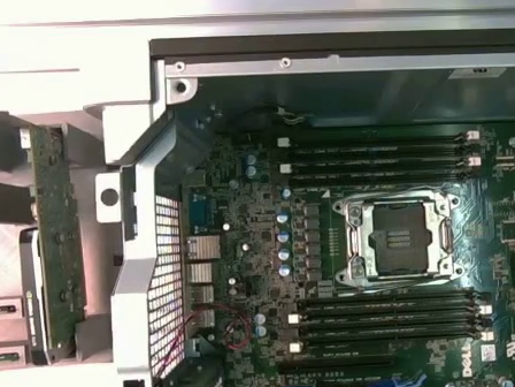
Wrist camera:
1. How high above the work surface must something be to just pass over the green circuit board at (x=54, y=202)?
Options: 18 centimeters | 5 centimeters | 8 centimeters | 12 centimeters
8 centimeters
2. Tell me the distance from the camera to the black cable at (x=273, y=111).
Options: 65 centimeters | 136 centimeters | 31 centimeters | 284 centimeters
31 centimeters
